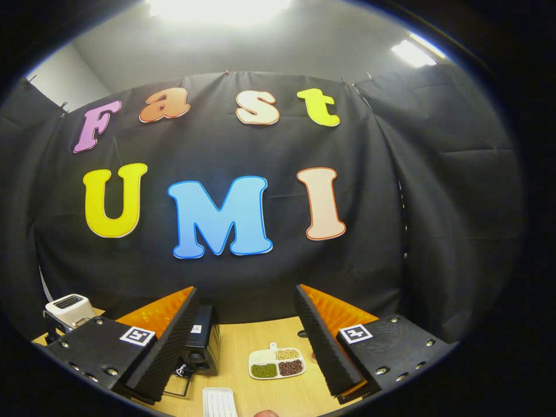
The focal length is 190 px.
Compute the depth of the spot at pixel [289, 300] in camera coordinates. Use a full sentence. In camera coordinates, the spot at pixel [289, 300] has a depth of 70.9 cm.
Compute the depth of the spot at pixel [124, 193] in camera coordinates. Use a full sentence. In camera coordinates, the spot at pixel [124, 193] has a depth of 54.9 cm.
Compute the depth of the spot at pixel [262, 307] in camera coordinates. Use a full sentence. In camera coordinates, the spot at pixel [262, 307] has a depth of 67.9 cm.
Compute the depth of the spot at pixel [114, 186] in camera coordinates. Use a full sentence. In camera coordinates, the spot at pixel [114, 186] has a depth of 54.0 cm.
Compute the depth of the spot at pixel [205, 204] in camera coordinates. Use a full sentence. In camera coordinates, the spot at pixel [205, 204] has a depth of 67.3 cm.
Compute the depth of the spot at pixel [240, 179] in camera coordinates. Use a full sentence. In camera coordinates, the spot at pixel [240, 179] has a depth of 72.5 cm.
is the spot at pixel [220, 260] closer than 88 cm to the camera yes
